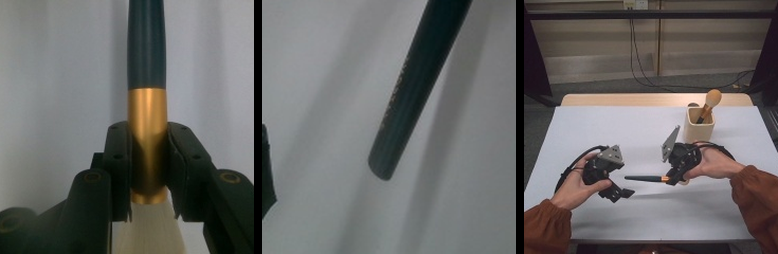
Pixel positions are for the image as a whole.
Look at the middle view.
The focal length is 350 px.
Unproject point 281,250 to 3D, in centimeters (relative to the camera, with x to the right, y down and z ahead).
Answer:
(-5.2, 5.9, 16.8)

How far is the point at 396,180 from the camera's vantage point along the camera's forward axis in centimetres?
18.3

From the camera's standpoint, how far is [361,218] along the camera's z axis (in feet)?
0.576

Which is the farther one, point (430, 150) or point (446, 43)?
point (430, 150)

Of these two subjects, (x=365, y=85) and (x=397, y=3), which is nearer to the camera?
(x=365, y=85)

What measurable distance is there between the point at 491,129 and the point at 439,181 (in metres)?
0.044

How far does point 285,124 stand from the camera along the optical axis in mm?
191

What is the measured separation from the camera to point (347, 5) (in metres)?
0.221

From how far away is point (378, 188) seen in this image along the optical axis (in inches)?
7.13

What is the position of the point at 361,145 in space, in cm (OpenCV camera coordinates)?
(-1.5, 1.0, 18.9)

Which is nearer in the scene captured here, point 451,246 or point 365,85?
point 451,246

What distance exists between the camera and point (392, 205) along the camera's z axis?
0.179 meters

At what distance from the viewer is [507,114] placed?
0.199 m

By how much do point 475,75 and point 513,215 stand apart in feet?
0.272

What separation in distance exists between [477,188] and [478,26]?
0.105 metres

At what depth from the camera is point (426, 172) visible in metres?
0.185
